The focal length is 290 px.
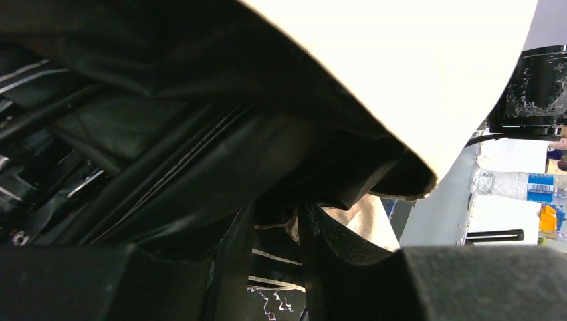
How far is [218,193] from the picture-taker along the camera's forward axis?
0.099m

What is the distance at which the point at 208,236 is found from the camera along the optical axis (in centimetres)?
8.8

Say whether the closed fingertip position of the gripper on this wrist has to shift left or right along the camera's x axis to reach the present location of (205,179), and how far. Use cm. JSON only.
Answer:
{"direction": "left", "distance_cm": 2.1}

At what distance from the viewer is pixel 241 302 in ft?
0.357

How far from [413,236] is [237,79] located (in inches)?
14.83

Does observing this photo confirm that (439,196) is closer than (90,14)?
No

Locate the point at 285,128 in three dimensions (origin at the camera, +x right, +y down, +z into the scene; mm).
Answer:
(2, -12, 96)

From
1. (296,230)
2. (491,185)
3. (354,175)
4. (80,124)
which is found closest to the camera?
(80,124)

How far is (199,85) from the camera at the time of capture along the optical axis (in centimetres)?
8.1

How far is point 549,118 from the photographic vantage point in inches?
10.53

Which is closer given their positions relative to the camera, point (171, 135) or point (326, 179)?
point (171, 135)

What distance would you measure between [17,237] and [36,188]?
15 millimetres

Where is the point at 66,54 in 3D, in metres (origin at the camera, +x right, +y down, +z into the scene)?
(-0.056, -0.029, 0.075)

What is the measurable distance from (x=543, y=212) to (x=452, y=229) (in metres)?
2.545

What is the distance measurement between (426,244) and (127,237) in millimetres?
449

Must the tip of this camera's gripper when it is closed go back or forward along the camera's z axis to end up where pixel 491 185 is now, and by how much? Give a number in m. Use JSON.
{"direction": "forward", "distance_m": 0.546}

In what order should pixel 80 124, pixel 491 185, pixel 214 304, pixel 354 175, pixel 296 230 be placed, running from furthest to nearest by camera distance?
pixel 491 185 → pixel 296 230 → pixel 354 175 → pixel 80 124 → pixel 214 304

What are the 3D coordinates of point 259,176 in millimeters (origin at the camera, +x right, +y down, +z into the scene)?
(-7, 5, 103)

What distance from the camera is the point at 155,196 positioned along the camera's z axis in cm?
9.0

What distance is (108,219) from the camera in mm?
87

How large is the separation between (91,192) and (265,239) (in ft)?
0.289

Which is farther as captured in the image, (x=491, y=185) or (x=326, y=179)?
(x=491, y=185)

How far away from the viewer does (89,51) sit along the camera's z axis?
0.076 metres

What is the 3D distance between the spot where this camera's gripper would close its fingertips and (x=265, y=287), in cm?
5.4

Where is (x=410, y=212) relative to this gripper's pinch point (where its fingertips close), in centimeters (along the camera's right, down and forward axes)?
(16.9, 4.5, 21.2)

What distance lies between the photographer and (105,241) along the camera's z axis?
88mm
